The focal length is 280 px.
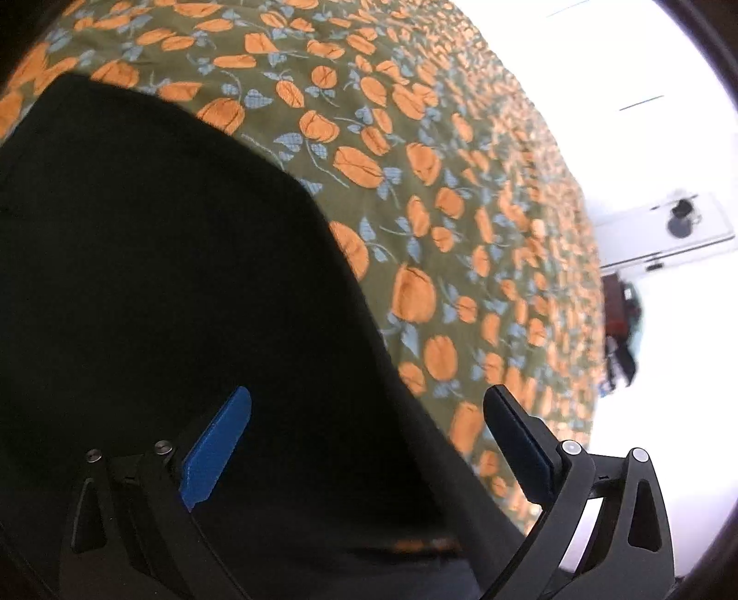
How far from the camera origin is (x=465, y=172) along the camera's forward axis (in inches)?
12.08

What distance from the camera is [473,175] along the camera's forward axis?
317mm

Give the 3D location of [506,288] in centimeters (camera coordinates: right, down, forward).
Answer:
(16.8, -2.0, 31.2)

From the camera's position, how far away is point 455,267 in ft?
0.86

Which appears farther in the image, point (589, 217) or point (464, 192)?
point (589, 217)

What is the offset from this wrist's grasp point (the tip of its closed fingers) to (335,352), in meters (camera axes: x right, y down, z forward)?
(-0.018, -0.007, 0.035)

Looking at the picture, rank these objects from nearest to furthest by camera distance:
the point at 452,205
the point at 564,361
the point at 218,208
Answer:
the point at 218,208 → the point at 452,205 → the point at 564,361

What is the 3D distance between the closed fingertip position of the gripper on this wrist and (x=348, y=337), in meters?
0.04

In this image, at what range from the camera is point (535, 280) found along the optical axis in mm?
368

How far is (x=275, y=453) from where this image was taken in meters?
0.14

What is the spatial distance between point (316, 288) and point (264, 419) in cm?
8.1

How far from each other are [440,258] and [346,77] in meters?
0.21

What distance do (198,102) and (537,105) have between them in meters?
2.15

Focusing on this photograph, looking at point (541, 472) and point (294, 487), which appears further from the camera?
point (294, 487)

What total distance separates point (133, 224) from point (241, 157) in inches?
3.10

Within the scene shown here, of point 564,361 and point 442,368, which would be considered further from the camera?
point 564,361

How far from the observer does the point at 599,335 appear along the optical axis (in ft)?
2.38

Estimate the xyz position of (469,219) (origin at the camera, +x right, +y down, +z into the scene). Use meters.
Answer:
(0.114, -0.096, 0.289)

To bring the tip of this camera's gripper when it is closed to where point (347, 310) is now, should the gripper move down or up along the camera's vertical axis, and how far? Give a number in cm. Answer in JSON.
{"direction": "up", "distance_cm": 3.2}

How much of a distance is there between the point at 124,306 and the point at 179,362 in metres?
0.04

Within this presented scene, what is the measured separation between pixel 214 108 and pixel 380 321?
199mm

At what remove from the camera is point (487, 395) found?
105 millimetres

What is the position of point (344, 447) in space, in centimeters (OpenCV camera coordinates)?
(-1.3, 8.6, 15.8)

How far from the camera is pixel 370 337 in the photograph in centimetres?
17.8

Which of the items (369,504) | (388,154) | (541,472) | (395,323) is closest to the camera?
(541,472)

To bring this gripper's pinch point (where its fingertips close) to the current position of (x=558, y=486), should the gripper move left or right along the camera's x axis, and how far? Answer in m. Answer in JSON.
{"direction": "right", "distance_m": 0.052}

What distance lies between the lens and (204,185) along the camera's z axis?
131 mm
